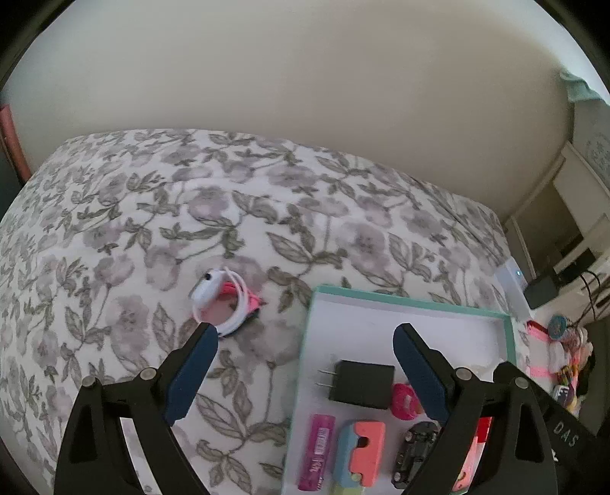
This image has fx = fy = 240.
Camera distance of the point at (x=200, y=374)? Around 8.6 centimeters.
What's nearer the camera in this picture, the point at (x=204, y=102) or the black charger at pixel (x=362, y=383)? The black charger at pixel (x=362, y=383) is nearer the lens.
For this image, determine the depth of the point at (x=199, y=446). I'd estimate 14.8 centimeters.
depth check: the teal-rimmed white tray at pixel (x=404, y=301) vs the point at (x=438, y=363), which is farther The teal-rimmed white tray at pixel (x=404, y=301) sits farther back.
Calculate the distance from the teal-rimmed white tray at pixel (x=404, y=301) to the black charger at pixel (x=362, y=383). approx 9.8 centimeters
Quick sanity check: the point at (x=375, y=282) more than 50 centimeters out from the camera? No
